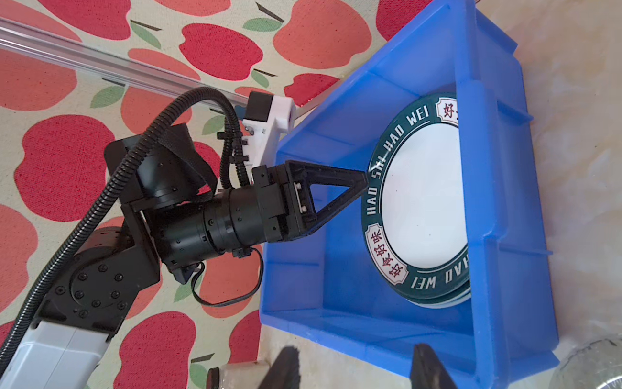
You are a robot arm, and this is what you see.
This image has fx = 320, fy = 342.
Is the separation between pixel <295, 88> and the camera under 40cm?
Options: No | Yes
No
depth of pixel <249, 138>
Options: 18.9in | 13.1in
13.1in
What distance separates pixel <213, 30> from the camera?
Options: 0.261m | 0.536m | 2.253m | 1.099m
0.536m
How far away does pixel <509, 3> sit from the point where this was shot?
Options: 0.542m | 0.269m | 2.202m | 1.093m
0.269m
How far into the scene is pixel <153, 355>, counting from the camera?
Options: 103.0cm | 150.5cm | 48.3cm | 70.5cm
70.5cm
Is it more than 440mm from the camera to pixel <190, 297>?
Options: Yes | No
Yes
